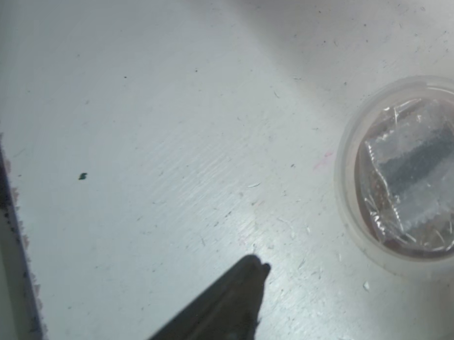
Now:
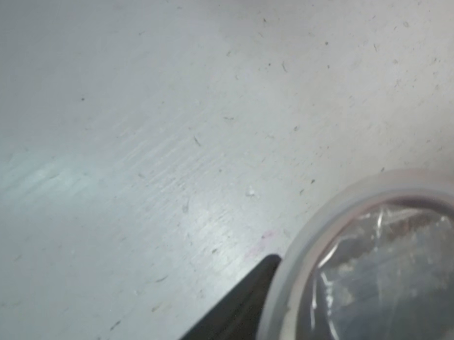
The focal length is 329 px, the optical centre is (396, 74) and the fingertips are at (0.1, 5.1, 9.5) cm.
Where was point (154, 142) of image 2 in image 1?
[246, 97]
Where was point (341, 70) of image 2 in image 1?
[376, 42]
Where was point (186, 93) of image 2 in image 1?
[266, 64]
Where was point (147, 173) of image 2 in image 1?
[243, 117]
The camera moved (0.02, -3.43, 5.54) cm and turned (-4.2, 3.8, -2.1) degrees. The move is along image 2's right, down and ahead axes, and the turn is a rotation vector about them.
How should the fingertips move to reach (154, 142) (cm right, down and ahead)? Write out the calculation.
In image 1: (246, 97)
Lens distortion: small
With the camera's turn undone = (246, 97) rotated by (4.2, -3.8, 2.1) degrees = (219, 67)
Parallax in y = 67 - 142 = -75 px
Pixels from centre = 67 - 74 = -7 px
Depth = (focal length · move down - pixels from centre · move ahead) / parallax = (329 · (-3.43) - (-7) · 5.54) / (-75) = (-1128.47 - (-38.78)) / (-75) = -1089.69 / (-75) = 14.5 cm
Right of the camera ≈ -10.7 cm
Down from the camera ≈ 2.8 cm
From the fingertips = (right, down, depth) - fingertips = (-10.7, 2.8, 14.5) - (0.1, 5.1, 9.5) = (-10.8, -2.3, 5.0) cm
Between the fingers? no
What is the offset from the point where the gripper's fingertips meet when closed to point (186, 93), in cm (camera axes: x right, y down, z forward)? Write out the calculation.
In image 1: (266, 64)
Lens distortion: small
With the camera's turn undone = (266, 64) rotated by (4.2, -3.8, 2.1) degrees = (240, 34)
Parallax in y = 34 - 93 = -59 px
Pixels from centre = 34 - 74 = -40 px
Depth = (focal length · move down - pixels from centre · move ahead) / parallax = (329 · (-3.43) - (-40) · 5.54) / (-59) = (-1128.47 - (-221.6)) / (-59) = -906.87 / (-59) = 15.4 cm
Right of the camera = (x - centre x) · depth / focal length = (186 - 396) · 15.4 / 329 = -9.8 cm
Down from the camera = (y - centre y) · depth / focal length = (93 - 74) · 15.4 / 329 = 0.9 cm
From the fingertips = (right, down, depth) - fingertips = (-9.8, 0.9, 15.4) - (0.1, 5.1, 9.5) = (-9.9, -4.2, 5.9) cm
Between the fingers? no
